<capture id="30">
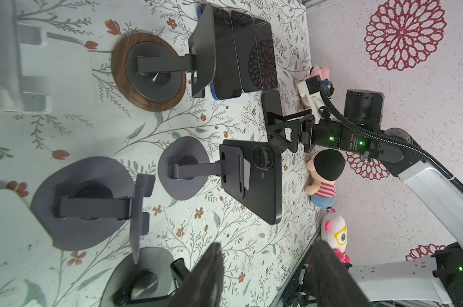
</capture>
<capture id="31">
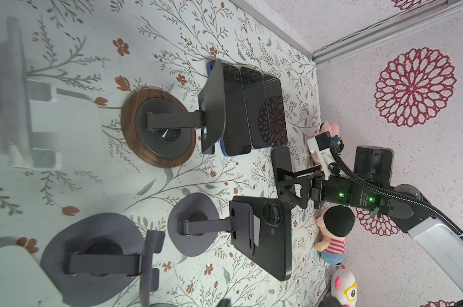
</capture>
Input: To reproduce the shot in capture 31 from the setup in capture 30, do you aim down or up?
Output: up
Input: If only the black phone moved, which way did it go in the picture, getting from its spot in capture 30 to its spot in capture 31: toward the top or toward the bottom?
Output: toward the bottom
